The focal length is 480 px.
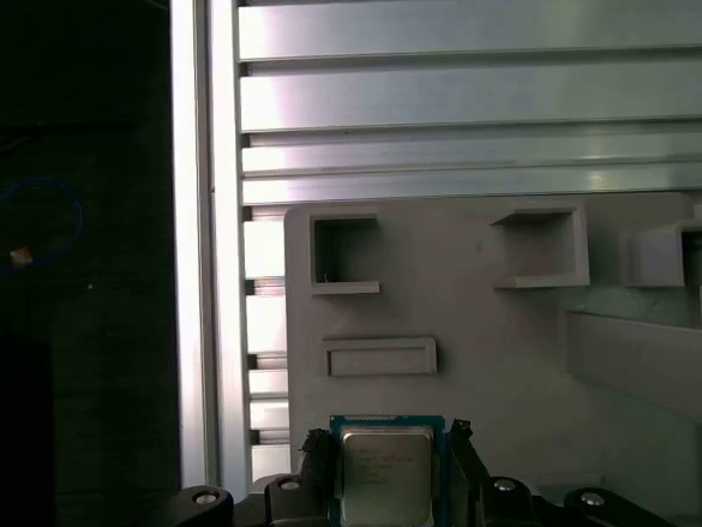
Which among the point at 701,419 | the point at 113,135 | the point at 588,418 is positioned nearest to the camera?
the point at 701,419

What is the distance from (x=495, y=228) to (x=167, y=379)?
3.390 ft

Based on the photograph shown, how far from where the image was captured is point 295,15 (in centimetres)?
26.3

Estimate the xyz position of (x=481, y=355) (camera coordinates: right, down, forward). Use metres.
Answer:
(0.068, 0.048, 0.247)

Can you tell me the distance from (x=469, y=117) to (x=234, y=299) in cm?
16.2

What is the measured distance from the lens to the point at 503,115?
25.9 centimetres

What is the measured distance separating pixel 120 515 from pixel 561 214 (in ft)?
4.078

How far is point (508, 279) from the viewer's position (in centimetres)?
23.0

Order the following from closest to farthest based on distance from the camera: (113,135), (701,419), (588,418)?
(701,419) < (588,418) < (113,135)

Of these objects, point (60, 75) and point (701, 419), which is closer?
point (701, 419)

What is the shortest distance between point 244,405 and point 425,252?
0.416 feet

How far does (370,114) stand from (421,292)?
0.101 m

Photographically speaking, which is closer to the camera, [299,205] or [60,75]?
[299,205]

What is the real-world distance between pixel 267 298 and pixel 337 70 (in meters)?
0.132

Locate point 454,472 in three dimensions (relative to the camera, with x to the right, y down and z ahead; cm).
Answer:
(2.8, 5.8, 13.0)

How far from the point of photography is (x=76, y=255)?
3.698 feet

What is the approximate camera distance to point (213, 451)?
0.257 m

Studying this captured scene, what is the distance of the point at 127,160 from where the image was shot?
3.704 ft

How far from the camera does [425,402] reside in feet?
0.810

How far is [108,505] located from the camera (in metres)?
1.101

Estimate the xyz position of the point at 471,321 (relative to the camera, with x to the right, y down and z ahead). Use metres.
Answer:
(0.063, 0.030, 0.248)

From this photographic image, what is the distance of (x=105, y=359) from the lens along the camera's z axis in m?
1.113

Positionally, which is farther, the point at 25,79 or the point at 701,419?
the point at 25,79
